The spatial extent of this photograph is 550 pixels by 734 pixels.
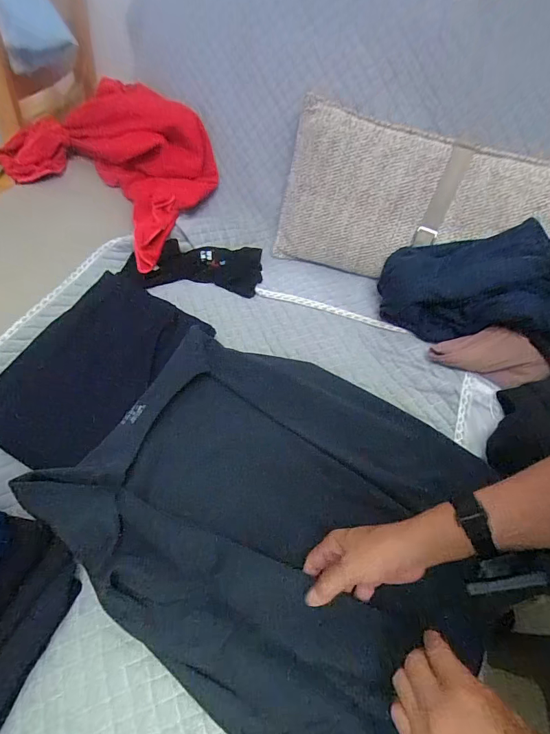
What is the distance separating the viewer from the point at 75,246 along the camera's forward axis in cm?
106.3

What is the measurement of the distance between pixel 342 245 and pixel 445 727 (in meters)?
0.781

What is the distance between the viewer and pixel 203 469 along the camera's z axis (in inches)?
22.10

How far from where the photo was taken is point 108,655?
0.431 m

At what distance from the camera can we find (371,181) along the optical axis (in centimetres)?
79.7

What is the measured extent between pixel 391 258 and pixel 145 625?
0.740m

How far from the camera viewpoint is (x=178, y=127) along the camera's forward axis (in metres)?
0.902

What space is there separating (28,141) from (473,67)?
928 millimetres

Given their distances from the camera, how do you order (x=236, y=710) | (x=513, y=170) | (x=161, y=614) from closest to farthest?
(x=236, y=710)
(x=161, y=614)
(x=513, y=170)

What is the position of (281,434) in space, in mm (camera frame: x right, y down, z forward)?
(11, 109, 606)

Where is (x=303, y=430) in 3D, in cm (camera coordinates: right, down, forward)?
(4.5, 10.3, 60.7)

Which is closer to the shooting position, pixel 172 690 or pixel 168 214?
pixel 172 690

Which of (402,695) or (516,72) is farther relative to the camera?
(516,72)

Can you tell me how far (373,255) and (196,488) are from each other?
59.9 centimetres

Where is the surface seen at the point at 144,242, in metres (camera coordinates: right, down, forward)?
(-0.282, -0.265, 0.842)

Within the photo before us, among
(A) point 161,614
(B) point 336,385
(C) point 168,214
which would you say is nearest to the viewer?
(A) point 161,614

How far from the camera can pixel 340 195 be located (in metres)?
0.820

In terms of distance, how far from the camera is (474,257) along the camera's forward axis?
2.468ft

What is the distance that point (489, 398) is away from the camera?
647mm

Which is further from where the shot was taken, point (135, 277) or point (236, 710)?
point (135, 277)

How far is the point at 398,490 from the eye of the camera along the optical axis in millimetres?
537

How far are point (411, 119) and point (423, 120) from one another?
0.083 ft

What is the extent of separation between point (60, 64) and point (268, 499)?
1.230 meters
